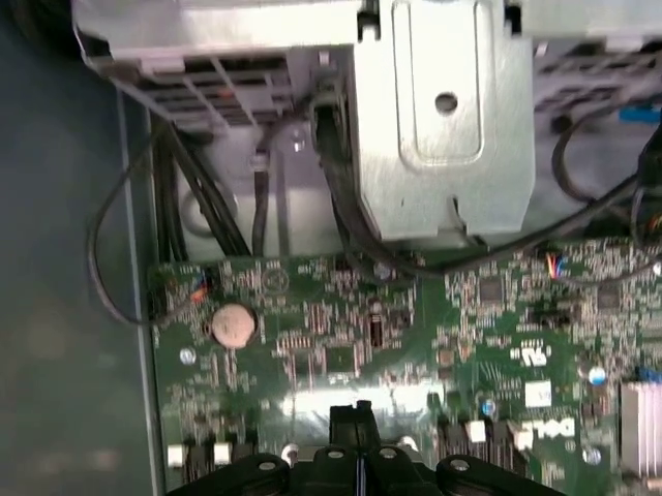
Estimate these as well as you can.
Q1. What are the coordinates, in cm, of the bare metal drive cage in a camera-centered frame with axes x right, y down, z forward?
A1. (3.1, -3.4, 11.0)

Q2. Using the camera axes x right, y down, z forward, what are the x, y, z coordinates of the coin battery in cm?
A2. (-4.5, 3.4, 18.9)

